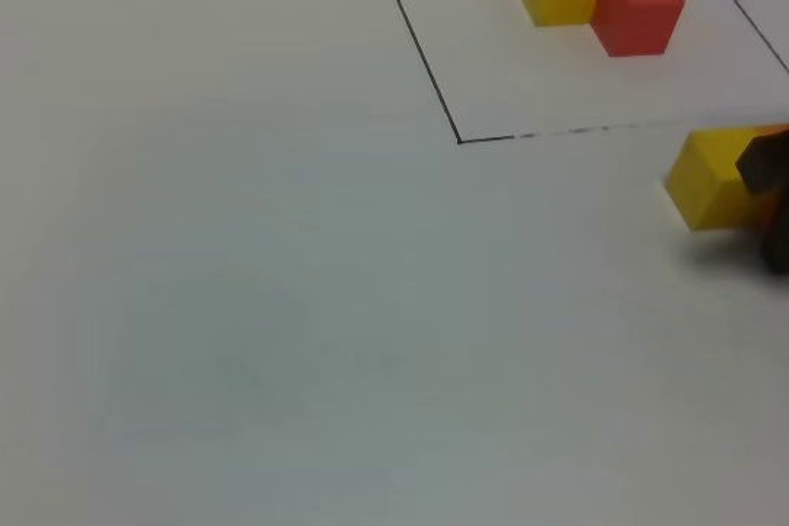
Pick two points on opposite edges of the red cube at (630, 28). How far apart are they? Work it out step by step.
Real size ≈ 5.2 cm
Edge pixels: (593, 28), (674, 28)
Size in pixels = 674 - 593 = 81 px
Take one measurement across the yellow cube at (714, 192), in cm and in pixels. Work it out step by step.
Real size ≈ 5.3 cm
Edge pixels: (709, 131), (717, 227)
Size in pixels = sqrt((717 - 709)^2 + (227 - 131)^2) = 96 px
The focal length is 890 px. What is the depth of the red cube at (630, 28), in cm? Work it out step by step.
Depth = focal length * real size / size in pixels = 890 * 5.2 / 81 = 57.1 cm
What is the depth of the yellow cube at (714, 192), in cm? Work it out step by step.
Depth = focal length * real size / size in pixels = 890 * 5.3 / 96 = 49.1 cm
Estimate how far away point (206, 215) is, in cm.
50.0
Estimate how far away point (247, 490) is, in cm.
39.6
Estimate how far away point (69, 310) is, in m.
0.46
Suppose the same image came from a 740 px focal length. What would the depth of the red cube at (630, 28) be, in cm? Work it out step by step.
Depth = focal length * real size / size in pixels = 740 * 5.2 / 81 = 47.5 cm
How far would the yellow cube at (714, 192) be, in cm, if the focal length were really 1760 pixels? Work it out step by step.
Depth = focal length * real size / size in pixels = 1760 * 5.3 / 96 = 97.2 cm
